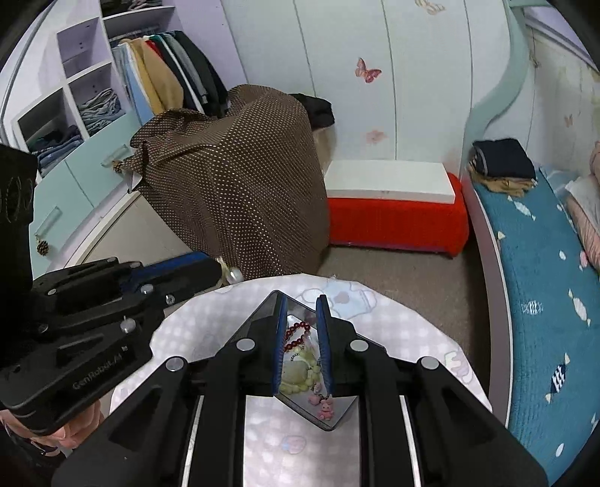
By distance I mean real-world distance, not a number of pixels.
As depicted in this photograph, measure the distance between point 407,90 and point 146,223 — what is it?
1262 millimetres

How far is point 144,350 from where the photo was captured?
0.232 ft

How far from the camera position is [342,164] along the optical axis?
46.39 inches

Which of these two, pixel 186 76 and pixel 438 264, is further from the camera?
pixel 438 264

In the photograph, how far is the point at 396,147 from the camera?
1062mm

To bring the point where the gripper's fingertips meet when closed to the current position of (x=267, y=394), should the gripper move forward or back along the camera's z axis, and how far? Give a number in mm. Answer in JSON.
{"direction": "back", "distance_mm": 63}

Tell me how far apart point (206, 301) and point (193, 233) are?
0.600m

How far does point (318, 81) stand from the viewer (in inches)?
36.39

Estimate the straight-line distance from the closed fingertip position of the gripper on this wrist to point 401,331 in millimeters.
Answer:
188

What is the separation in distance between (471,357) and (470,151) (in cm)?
96.0

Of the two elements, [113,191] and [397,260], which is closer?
[113,191]

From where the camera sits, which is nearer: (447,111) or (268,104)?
(268,104)

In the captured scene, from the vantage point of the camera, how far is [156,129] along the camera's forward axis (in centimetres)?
69.8

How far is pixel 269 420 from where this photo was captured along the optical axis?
0.210 metres

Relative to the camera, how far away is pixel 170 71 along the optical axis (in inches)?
26.18

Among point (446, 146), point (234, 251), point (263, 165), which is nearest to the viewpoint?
point (263, 165)

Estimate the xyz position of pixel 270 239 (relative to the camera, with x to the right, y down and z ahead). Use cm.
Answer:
(-8.4, -1.4, 65.8)

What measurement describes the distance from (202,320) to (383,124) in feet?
3.718

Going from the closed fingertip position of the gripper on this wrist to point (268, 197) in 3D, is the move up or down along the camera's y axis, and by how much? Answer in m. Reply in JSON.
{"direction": "up", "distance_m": 0.172}

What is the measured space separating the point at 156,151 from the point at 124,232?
309mm

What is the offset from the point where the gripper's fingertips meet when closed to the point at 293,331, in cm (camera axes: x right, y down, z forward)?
(-0.9, 7.6, 15.4)

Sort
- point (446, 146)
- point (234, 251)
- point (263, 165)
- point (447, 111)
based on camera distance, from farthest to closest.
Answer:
1. point (446, 146)
2. point (447, 111)
3. point (234, 251)
4. point (263, 165)

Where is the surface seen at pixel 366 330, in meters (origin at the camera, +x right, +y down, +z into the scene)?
(0.083, 0.108, 0.265)

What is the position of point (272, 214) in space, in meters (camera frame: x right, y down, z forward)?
(-0.082, -0.089, 0.687)

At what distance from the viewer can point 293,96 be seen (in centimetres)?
77.8

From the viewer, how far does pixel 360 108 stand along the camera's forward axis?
0.971 meters

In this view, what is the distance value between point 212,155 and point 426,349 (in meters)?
0.581
